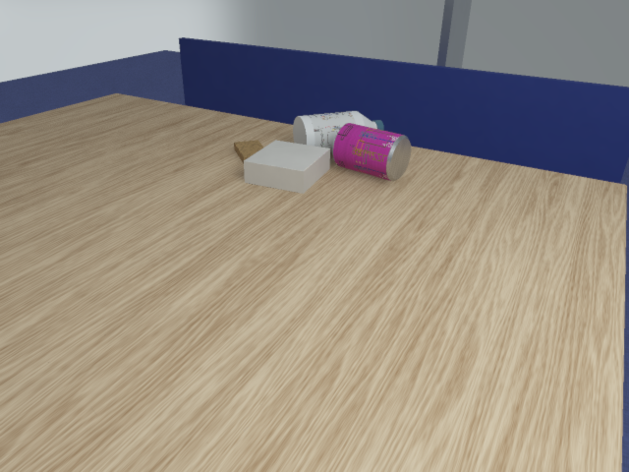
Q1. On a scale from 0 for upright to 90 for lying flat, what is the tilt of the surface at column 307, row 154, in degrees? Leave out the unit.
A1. 90

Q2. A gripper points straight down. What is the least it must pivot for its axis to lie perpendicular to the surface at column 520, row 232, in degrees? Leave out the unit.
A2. 0

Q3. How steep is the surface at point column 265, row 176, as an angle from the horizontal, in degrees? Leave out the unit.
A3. 90

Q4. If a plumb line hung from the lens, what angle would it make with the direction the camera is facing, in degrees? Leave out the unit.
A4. 61

